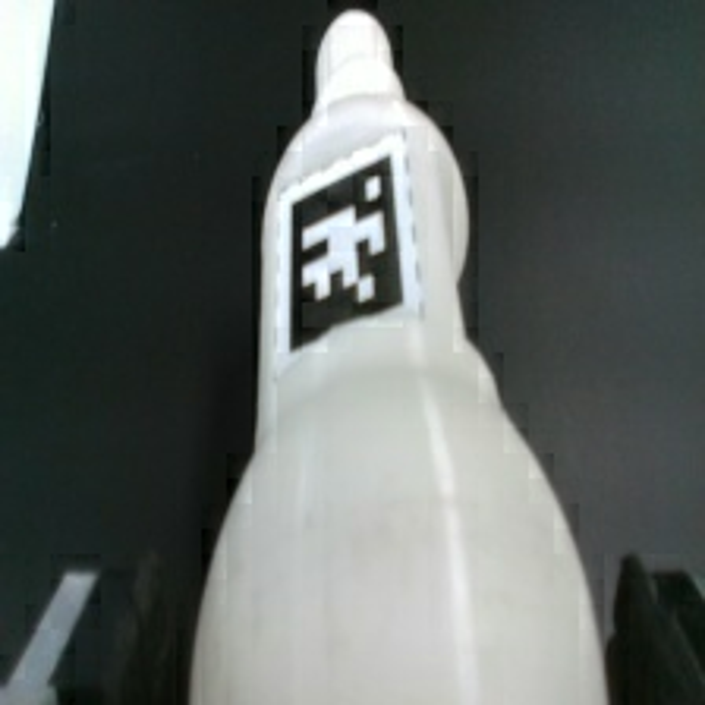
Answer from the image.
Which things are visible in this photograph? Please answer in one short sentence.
A white bottle-like object with a black and white square marker lies on a dark surface, with a bright white area at the upper left and parts of the gripper at the lower edges.
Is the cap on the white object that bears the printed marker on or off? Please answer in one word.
On
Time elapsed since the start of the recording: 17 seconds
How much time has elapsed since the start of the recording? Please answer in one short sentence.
The elapsed time is 17 seconds.
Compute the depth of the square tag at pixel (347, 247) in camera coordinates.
It's about 8.8 centimeters away.
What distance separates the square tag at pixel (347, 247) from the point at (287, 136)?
About 6.7 centimeters.
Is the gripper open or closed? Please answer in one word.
Open
